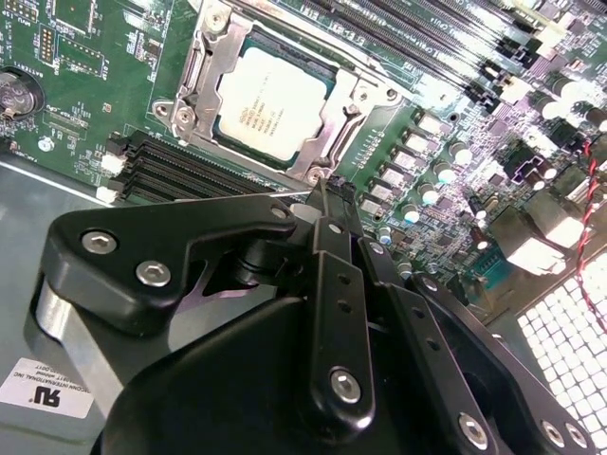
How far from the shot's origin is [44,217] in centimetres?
18.7

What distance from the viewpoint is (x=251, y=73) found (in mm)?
162

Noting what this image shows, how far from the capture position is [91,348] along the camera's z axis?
0.221 ft

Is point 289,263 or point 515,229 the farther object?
point 515,229

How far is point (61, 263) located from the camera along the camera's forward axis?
0.068 metres

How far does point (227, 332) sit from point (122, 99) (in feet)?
0.502

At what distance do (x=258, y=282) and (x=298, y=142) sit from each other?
9.1cm

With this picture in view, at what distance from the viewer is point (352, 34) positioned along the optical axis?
0.509 feet

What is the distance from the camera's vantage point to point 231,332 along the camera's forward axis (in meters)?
0.073

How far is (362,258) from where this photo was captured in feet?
0.384

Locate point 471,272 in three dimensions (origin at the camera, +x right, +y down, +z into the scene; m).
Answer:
(0.105, 0.029, 0.231)

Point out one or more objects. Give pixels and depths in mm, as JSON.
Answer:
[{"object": "cpu", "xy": [270, 103], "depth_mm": 169}, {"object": "green circuit board", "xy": [86, 85], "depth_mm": 177}]

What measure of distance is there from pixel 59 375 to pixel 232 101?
0.431ft

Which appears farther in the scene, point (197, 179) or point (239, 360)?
point (197, 179)

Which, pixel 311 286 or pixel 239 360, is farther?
pixel 311 286

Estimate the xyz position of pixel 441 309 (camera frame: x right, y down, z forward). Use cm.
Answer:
(3.9, 2.4, 10.6)

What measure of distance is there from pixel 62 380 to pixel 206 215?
99mm

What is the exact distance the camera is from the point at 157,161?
0.638 ft
